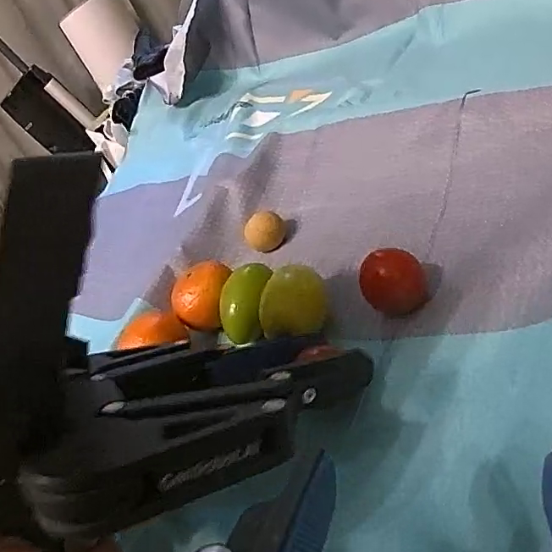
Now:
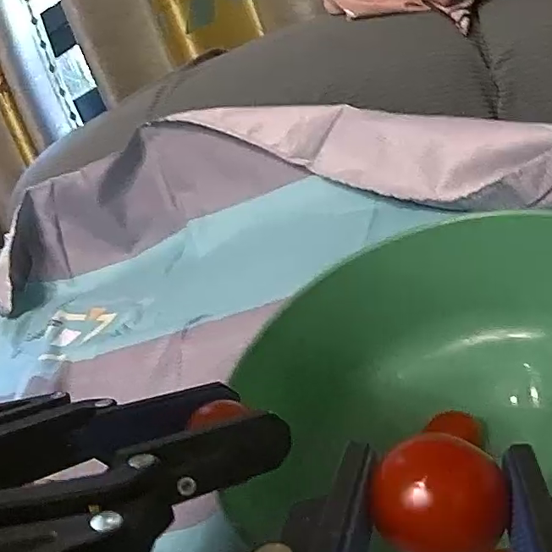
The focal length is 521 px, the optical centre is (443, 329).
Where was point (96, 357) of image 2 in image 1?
[320, 128]
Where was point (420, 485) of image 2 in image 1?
moved
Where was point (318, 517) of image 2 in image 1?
on the gripper
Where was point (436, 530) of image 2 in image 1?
moved
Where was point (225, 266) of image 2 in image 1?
[479, 53]
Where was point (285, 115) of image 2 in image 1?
out of view
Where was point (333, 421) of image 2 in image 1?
out of view
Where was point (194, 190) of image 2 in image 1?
out of view
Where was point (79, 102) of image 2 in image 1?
out of view
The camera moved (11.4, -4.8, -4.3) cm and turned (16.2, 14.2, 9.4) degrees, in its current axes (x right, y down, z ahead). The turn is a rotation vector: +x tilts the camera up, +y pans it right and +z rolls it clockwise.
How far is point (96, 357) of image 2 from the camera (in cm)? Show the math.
Same point in image 1: (320, 128)
Lens distortion: too large to triangulate
Depth: about 38.1 cm
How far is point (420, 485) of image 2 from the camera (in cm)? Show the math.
Same point in image 1: it moved, so can't triangulate
Depth: about 9.9 cm
